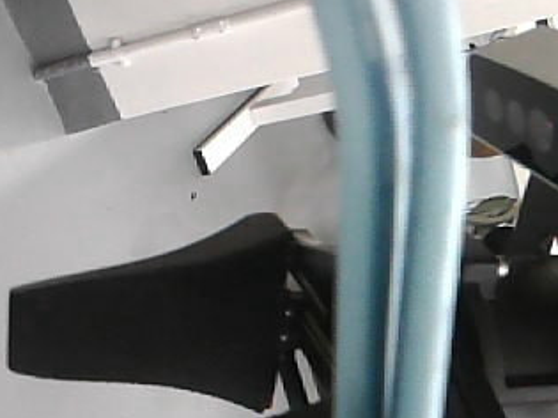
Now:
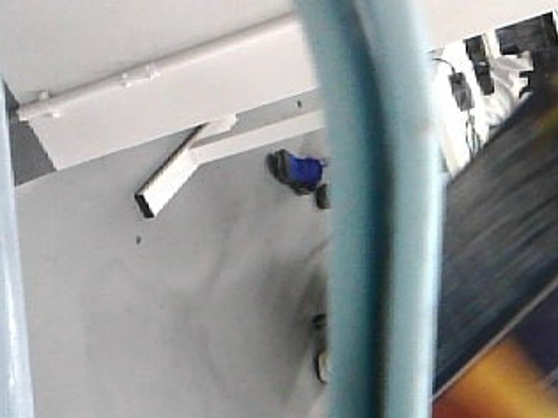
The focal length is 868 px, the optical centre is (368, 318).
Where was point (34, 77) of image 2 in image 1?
[106, 23]
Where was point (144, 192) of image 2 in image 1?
[202, 148]
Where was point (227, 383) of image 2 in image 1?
hidden
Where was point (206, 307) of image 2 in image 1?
hidden
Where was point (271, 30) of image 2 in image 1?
out of view
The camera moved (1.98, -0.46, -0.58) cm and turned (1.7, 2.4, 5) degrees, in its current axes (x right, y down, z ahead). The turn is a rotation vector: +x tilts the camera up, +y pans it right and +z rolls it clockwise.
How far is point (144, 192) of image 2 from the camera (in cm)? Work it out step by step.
Same point in image 1: (202, 148)
Lens distortion: small
Without the rotation = (202, 148) rotated by (-1.7, -2.4, -5) degrees = (152, 190)
Disparity in x = 152 - 144 = 8 px, too small to triangulate
Estimated depth ~ 180.5 cm
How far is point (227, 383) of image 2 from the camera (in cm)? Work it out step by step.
Same point in image 1: hidden, so can't triangulate
Estimated depth ~ 205.9 cm
